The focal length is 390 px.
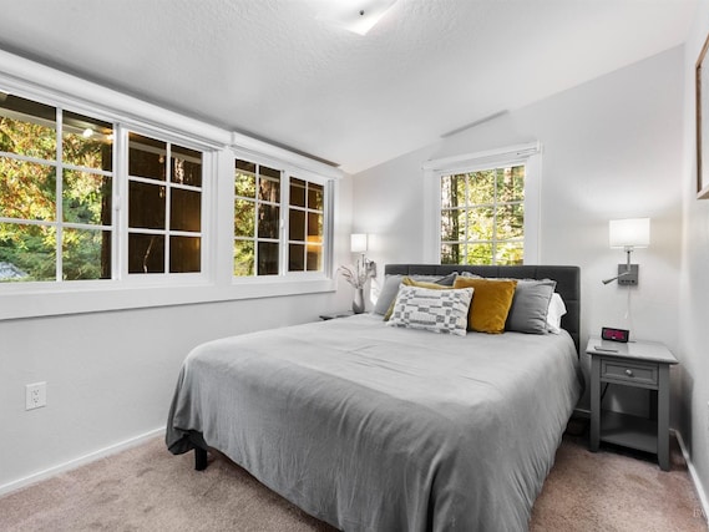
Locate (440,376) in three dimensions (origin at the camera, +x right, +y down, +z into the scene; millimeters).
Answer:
(338, 439, 1557)

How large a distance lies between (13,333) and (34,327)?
0.09 meters

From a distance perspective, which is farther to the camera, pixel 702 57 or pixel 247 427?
pixel 702 57

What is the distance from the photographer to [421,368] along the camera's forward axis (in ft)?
5.51

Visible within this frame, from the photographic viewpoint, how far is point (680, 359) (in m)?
2.56

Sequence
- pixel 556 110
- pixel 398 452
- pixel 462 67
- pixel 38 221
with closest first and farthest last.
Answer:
pixel 398 452 < pixel 38 221 < pixel 462 67 < pixel 556 110

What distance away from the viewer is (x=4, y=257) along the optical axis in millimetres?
1937

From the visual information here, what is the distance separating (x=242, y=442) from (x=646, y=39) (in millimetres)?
3356

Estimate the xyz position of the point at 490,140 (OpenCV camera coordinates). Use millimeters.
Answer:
(1166, -1085, 3413)

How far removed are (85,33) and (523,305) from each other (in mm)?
2907

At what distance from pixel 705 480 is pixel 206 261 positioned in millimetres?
3082

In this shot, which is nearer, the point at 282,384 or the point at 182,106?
the point at 282,384

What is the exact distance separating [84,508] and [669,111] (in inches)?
162

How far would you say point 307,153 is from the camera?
3710mm

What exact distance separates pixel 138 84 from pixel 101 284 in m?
1.23

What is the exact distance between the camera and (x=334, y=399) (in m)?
1.45

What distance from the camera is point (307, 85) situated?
2578 mm

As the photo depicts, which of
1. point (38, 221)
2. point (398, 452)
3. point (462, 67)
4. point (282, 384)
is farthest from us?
point (462, 67)

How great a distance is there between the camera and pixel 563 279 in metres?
2.96

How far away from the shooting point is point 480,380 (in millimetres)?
1514

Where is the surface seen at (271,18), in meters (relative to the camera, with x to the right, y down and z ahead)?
(-0.43, -1.27, 1.98)

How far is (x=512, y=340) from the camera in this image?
2.29m

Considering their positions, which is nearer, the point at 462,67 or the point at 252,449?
the point at 252,449
